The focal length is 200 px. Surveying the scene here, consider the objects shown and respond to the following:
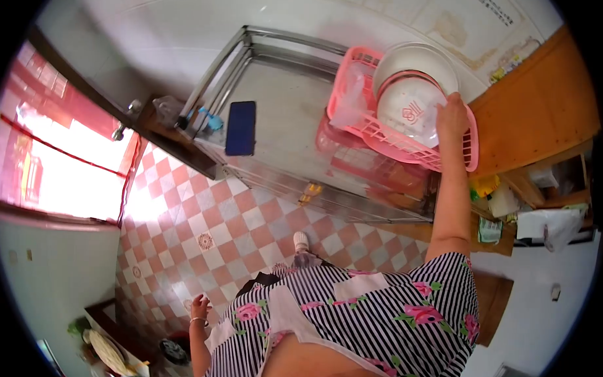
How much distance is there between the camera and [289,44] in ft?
1.799

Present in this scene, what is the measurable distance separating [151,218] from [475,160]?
1.987 meters

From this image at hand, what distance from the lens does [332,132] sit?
559 millimetres

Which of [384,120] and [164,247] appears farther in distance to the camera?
[164,247]

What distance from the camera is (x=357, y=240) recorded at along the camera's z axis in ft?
4.761

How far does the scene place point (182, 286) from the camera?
4.149ft

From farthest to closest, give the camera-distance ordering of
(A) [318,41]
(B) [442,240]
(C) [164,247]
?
(C) [164,247], (A) [318,41], (B) [442,240]

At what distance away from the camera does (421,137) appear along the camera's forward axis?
0.459 m

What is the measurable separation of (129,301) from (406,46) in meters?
2.514

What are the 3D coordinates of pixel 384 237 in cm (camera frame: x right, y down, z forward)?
(66.5, 39.8, 149.2)

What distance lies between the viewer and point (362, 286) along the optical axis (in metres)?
0.270

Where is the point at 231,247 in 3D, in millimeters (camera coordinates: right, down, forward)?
(-512, 438, 1370)

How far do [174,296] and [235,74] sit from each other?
1.659 metres

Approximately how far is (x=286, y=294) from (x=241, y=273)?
1.213 metres

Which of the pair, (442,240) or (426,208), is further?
(426,208)

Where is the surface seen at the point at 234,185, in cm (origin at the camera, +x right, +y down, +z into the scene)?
(-49.5, -2.1, 144.3)

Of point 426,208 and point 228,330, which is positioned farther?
point 426,208

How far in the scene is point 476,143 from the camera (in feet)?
1.307

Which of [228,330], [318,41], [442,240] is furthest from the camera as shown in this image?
[318,41]

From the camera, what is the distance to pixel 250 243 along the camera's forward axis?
1386 mm

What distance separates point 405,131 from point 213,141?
57.5 cm

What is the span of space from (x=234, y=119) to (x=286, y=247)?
1112 mm

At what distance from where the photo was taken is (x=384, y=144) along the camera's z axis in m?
0.496
